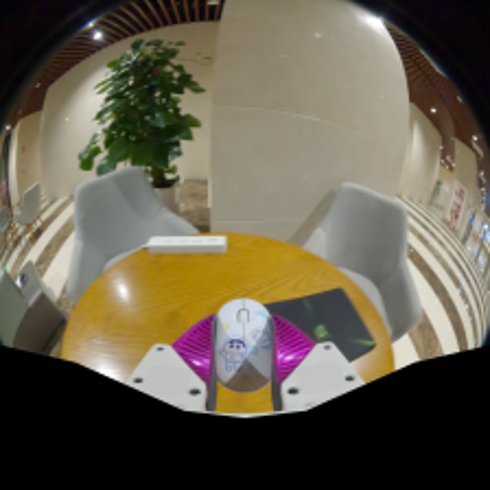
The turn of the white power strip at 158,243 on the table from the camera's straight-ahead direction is 83°.
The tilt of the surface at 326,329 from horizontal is 0°.
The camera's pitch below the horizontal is 38°.
